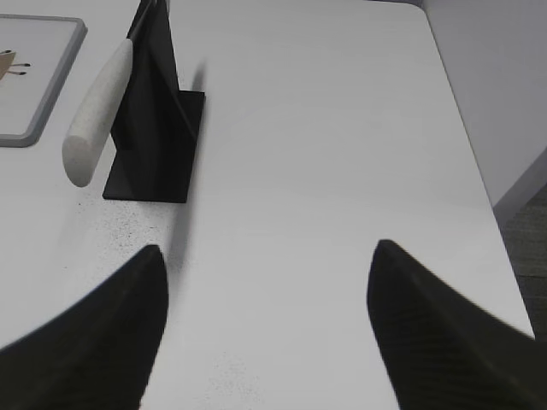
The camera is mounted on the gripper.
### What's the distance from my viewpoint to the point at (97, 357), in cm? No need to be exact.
From where the picture was taken, the point at (97, 357) is about 8 cm away.

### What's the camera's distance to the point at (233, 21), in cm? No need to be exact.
The camera sees the point at (233, 21) at a depth of 59 cm.

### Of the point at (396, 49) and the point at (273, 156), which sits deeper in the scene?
Of the point at (396, 49) and the point at (273, 156), the camera is farther from the point at (396, 49).

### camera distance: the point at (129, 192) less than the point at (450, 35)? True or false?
true

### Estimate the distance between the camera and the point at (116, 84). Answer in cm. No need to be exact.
The distance from the camera to the point at (116, 84) is 29 cm.

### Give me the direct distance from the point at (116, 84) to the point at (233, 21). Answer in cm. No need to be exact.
The distance from the point at (116, 84) to the point at (233, 21) is 34 cm.

